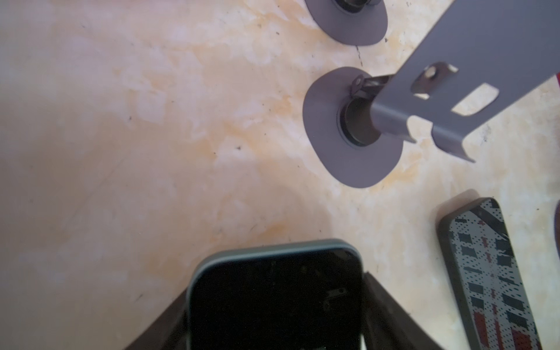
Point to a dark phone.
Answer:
(274, 303)

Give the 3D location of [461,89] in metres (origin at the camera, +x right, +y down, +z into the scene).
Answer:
(0.075, -0.033, 0.083)

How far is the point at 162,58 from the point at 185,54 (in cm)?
1.2

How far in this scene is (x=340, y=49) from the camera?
15.1cm

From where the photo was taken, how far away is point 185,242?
0.098 metres

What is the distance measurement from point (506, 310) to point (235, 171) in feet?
0.793

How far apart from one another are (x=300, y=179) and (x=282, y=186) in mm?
13

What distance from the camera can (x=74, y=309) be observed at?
0.268 feet

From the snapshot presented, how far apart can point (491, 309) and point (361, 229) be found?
0.132 m

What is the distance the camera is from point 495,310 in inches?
6.22

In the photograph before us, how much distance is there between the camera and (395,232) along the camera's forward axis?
0.143 m

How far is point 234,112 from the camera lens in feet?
0.381

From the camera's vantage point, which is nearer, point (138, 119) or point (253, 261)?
point (253, 261)

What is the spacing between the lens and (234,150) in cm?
11.3

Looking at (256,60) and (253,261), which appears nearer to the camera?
(253,261)

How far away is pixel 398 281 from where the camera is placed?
0.453 ft

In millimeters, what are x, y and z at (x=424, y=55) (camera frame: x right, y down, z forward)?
(51, -40, 72)
